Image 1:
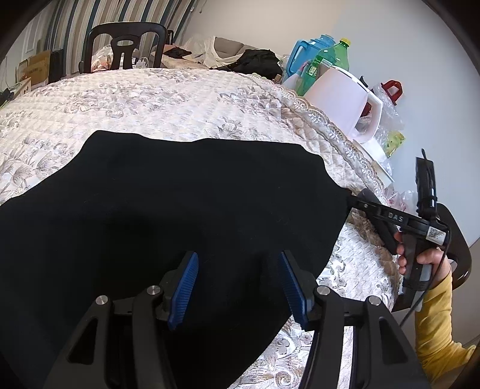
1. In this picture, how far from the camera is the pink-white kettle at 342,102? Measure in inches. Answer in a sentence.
The z-distance from the camera to the pink-white kettle at 342,102 is 12.1 in.
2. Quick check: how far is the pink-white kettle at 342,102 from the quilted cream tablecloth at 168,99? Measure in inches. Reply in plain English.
Straight-line distance, the pink-white kettle at 342,102 to the quilted cream tablecloth at 168,99: 14.2 in.
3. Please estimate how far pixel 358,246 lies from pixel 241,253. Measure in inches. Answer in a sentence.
The distance separating pixel 358,246 and pixel 241,253 is roughly 7.6 in.
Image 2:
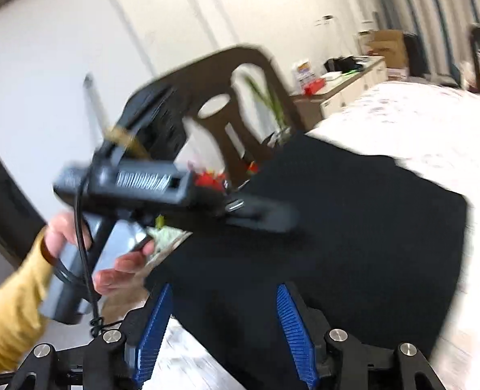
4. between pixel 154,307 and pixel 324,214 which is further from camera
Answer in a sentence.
Ranking pixel 154,307 and pixel 324,214 by depth, the farther comes out as pixel 324,214.
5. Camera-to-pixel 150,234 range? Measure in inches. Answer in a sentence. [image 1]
The distance between the camera and pixel 150,234 comes out to 4.8 in.
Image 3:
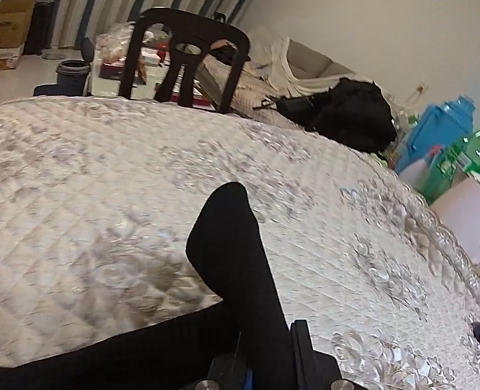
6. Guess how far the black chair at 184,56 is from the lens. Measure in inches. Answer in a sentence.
Measured from the camera, the black chair at 184,56 is 34.2 in away.
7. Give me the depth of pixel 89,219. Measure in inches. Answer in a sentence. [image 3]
Along the camera's viewing axis, pixel 89,219 is 11.1 in out.
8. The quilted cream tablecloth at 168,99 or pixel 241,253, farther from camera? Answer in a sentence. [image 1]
Looking at the quilted cream tablecloth at 168,99 and pixel 241,253, the one further back is the quilted cream tablecloth at 168,99.
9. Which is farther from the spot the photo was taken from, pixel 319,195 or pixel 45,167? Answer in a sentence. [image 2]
Between pixel 45,167 and pixel 319,195, the one that lies farther from the camera is pixel 45,167.
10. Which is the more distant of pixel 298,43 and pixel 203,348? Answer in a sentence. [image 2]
Of the pair pixel 298,43 and pixel 203,348, the one farther out is pixel 298,43.
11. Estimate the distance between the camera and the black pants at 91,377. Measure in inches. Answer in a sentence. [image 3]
In camera coordinates, the black pants at 91,377 have a depth of 6.0 in.
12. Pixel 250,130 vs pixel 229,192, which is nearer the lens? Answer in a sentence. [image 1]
Between pixel 229,192 and pixel 250,130, the nearer to the camera turns out to be pixel 229,192.
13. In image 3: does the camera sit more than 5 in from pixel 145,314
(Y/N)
Y
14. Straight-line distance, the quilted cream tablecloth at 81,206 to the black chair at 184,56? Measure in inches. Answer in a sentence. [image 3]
Measured point to point, the quilted cream tablecloth at 81,206 and the black chair at 184,56 are 28.8 in apart.
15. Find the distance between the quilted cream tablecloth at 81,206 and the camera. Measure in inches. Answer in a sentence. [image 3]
The z-distance from the camera to the quilted cream tablecloth at 81,206 is 11.4 in.
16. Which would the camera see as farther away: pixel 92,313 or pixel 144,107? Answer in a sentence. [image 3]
Of pixel 92,313 and pixel 144,107, the more distant from the viewpoint is pixel 144,107.
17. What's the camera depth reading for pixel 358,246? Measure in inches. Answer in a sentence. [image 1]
The depth at pixel 358,246 is 8.8 in.
